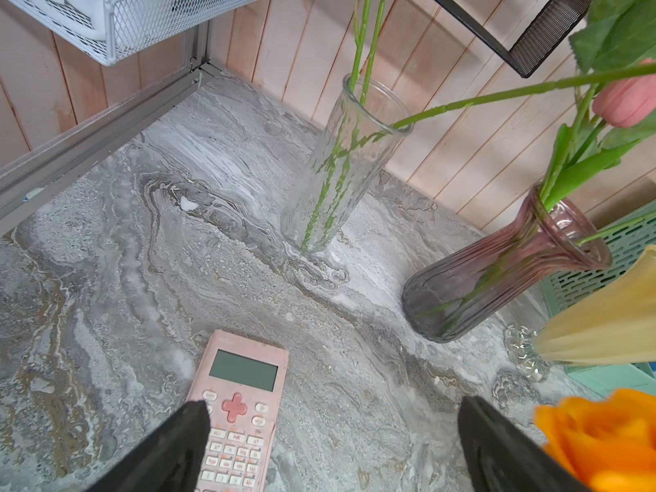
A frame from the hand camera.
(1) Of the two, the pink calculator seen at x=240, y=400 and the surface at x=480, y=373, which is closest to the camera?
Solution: pink calculator seen at x=240, y=400
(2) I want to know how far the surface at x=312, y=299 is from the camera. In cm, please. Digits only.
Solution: 34.2
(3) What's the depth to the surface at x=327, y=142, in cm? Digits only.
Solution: 27.3
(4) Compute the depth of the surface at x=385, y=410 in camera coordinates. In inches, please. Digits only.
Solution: 12.1
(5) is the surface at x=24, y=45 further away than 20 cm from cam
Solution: Yes.
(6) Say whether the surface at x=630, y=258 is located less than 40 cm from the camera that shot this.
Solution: No.
